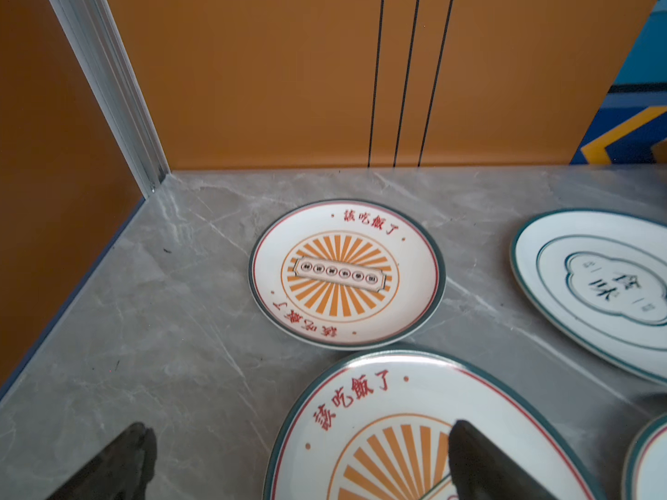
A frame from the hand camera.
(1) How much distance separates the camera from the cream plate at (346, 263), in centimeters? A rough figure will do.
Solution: about 31 cm
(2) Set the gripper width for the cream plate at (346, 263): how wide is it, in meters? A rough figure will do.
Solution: about 0.18 m
